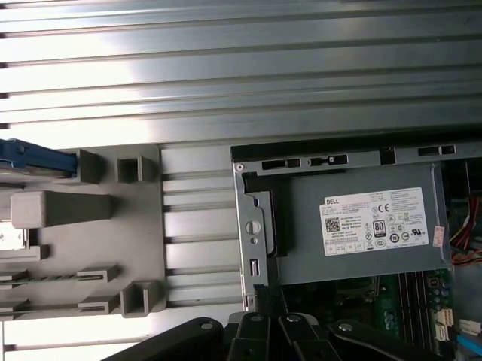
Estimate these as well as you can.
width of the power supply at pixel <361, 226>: 7.8 cm
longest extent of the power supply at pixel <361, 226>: 11.6 cm
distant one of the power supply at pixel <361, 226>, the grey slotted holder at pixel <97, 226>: the grey slotted holder
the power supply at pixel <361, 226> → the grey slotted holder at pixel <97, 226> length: 30.4 cm
